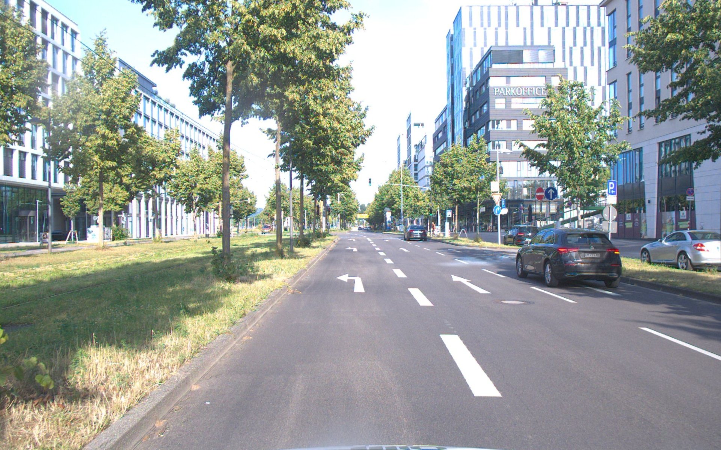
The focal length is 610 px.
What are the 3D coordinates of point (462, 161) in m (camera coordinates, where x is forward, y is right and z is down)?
(44.54, 7.08, -4.24)

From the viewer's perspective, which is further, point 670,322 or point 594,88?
point 594,88

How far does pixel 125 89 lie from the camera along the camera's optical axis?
32.0 m

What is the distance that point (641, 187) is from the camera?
4696cm

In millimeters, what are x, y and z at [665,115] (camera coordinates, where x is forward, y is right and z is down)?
(15661, 7729, -2613)

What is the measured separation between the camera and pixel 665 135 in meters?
42.7

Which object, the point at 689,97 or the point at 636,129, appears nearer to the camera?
the point at 689,97

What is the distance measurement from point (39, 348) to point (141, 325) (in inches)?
51.6

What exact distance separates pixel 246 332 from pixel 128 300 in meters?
3.57

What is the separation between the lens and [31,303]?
11.1 meters

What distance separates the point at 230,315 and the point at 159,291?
13.3 feet

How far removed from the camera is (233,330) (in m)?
7.79

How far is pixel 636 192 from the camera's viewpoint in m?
47.7

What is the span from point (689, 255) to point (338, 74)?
13.0m

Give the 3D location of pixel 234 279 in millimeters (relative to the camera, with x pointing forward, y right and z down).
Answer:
(13770, -2984, 1258)

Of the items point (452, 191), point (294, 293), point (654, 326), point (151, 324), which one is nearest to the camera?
point (151, 324)

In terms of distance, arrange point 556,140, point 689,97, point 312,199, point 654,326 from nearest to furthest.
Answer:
point 654,326 < point 689,97 < point 556,140 < point 312,199

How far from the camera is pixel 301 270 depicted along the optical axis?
58.1 ft

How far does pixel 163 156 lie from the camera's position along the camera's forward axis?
1663 inches

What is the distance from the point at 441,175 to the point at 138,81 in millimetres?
27544

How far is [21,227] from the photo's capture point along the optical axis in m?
71.9

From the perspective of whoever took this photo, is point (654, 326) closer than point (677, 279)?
Yes

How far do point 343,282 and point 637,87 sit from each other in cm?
3955
